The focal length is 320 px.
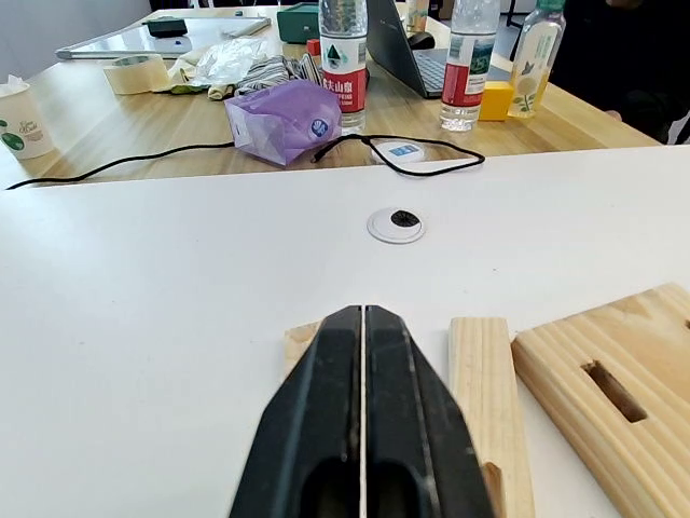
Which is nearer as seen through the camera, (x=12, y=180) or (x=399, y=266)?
(x=399, y=266)

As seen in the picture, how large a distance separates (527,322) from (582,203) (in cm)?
19.5

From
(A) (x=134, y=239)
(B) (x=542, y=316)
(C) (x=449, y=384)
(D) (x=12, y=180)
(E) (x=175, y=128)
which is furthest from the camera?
(E) (x=175, y=128)

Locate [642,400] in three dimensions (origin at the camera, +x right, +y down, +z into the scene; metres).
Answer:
(0.154, 0.062, 0.176)

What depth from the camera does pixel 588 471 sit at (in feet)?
0.577

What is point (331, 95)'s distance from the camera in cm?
46.2

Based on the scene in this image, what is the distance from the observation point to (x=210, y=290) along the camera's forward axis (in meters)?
0.271

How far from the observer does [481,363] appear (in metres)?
0.199

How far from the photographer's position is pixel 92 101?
2.116 ft

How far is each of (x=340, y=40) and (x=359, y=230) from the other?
0.288 meters

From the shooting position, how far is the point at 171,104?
0.632 metres

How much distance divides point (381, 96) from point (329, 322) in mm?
688

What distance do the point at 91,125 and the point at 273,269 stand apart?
21.08 inches

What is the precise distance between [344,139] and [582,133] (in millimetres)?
376

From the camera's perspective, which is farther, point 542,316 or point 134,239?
point 134,239

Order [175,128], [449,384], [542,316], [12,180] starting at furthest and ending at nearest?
[175,128], [12,180], [542,316], [449,384]

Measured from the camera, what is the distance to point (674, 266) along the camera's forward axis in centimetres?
28.6

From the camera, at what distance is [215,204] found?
360 millimetres

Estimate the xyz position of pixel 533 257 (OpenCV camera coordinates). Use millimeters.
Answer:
(159, -25, 296)

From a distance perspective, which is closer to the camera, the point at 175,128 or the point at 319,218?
the point at 319,218

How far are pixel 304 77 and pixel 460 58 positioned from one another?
0.858 ft

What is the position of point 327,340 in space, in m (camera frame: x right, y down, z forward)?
(-0.007, 0.013, 0.076)

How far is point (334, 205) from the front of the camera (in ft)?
1.169
